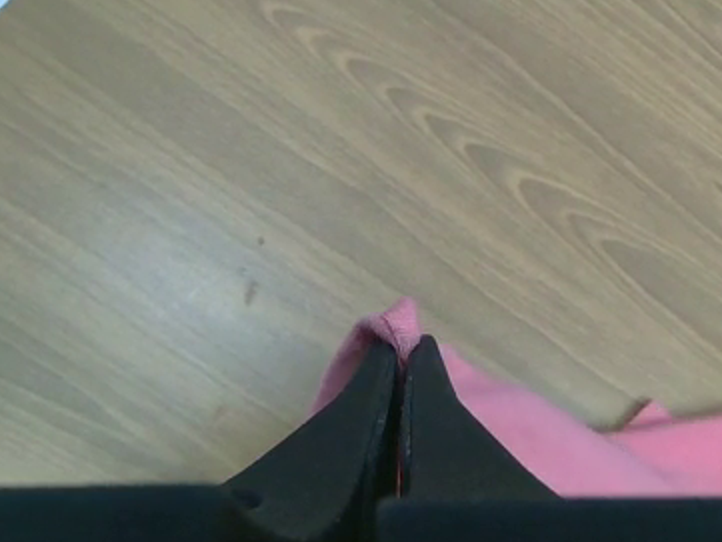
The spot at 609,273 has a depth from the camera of 16.7 in.
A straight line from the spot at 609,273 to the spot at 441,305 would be 4.0 in long.
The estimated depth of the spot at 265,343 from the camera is 15.0 in.
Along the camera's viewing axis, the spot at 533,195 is 16.6 in out.
